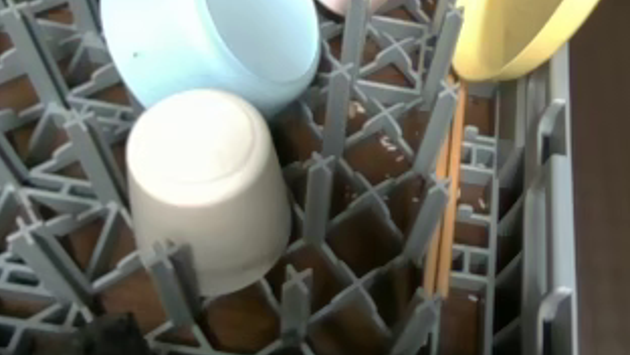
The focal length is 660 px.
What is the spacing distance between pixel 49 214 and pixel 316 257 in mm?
145

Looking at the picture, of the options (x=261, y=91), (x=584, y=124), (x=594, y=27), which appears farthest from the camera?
(x=594, y=27)

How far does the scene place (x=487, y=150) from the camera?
388 mm

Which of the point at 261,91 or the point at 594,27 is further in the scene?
the point at 594,27

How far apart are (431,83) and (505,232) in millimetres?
101

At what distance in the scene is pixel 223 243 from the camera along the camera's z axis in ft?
0.968

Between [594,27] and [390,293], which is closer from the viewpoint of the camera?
[390,293]

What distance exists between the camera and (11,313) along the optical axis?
347mm

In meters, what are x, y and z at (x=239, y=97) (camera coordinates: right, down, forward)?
(-0.032, -0.035, 0.293)

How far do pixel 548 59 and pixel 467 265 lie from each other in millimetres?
119

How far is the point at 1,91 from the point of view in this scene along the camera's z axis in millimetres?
419

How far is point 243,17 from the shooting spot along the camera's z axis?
322 mm

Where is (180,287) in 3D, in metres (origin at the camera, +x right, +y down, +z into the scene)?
(-0.057, 0.047, 0.301)

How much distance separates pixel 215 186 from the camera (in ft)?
0.889

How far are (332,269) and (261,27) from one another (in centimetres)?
13.3

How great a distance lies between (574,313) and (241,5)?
0.683ft

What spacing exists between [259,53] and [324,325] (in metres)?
0.143

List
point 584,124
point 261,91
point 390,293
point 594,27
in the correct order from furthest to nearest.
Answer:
1. point 594,27
2. point 584,124
3. point 390,293
4. point 261,91

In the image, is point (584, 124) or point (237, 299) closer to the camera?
point (237, 299)

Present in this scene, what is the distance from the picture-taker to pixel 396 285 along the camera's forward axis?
1.173 ft

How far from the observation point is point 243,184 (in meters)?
0.275

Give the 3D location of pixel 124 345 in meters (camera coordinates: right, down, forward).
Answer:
(-0.026, 0.023, 0.098)

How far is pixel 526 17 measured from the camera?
14.84 inches
